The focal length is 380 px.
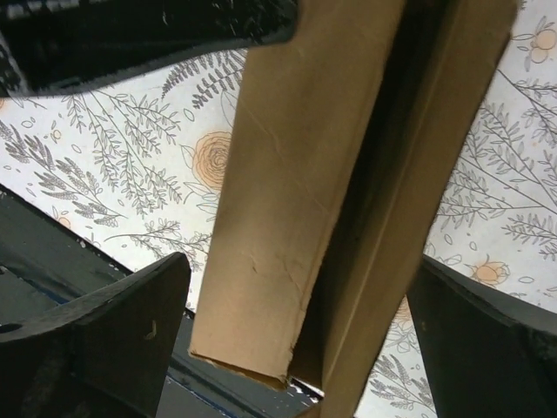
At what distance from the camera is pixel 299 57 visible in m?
0.126

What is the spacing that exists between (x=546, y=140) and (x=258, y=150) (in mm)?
167

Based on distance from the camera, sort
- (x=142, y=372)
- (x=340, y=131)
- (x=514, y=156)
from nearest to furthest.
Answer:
(x=142, y=372) < (x=340, y=131) < (x=514, y=156)

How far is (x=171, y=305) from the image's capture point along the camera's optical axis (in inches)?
5.17

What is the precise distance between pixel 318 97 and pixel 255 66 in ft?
0.082

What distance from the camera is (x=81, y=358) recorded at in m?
0.078

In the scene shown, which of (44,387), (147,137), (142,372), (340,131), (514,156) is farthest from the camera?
(147,137)

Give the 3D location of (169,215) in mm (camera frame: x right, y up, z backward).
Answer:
(-76, -5, -268)

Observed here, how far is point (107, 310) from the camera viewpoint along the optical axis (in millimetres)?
89

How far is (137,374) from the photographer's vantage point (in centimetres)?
10.3

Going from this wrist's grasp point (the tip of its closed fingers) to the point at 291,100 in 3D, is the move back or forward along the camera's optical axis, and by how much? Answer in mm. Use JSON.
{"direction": "back", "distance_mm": 18}

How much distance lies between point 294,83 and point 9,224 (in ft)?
0.927

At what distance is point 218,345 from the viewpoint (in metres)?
0.169

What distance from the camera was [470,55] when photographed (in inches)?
3.45

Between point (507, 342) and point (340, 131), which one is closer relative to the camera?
point (507, 342)

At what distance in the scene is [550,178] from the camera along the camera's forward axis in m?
0.204

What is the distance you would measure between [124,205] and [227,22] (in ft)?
0.634

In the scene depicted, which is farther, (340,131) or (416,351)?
(416,351)

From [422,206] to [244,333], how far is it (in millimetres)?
101

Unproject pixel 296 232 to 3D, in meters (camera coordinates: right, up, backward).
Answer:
(0.007, -0.009, -0.142)

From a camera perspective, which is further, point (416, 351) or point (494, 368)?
point (416, 351)

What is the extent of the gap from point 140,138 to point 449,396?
0.753ft

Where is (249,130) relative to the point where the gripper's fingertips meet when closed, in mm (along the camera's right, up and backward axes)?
(-17, 49, 11)

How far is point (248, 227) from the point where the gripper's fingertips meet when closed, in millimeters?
22

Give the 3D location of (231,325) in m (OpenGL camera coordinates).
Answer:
(-0.020, -0.050, -0.164)

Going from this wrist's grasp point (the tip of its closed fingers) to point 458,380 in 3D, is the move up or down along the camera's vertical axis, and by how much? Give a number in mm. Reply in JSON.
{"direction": "down", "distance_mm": 26}

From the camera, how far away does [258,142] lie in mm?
138
